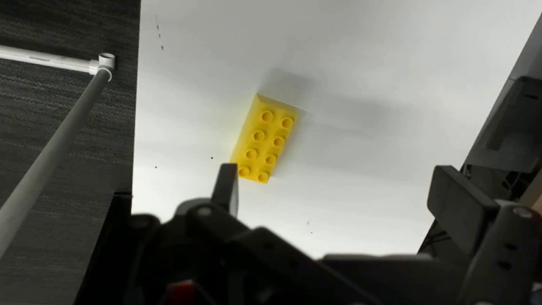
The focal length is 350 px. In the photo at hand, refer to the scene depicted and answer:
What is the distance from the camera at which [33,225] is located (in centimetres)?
124.2

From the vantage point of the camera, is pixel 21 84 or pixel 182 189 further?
pixel 21 84

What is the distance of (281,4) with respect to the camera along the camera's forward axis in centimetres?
24.6

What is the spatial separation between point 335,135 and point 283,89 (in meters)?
0.063

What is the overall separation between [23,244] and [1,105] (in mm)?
544

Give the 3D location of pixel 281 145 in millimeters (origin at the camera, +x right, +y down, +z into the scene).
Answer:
(8, -5, 271)

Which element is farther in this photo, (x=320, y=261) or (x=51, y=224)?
(x=51, y=224)

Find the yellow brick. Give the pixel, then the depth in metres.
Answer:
(264,140), 0.270 metres

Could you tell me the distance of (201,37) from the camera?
247 millimetres

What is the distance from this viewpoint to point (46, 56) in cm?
96.3

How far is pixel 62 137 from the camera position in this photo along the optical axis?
67.8 cm

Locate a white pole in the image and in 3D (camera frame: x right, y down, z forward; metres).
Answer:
(29,199), at (-0.369, 0.072, 0.536)

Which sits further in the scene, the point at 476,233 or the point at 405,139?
the point at 405,139

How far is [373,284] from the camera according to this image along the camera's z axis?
84 mm

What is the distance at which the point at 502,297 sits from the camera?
0.071 m

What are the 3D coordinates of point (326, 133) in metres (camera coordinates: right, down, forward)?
(0.047, -0.016, 0.300)

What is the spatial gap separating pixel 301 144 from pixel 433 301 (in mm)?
224

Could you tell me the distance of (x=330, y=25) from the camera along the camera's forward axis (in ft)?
0.848

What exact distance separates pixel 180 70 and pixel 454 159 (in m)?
0.260
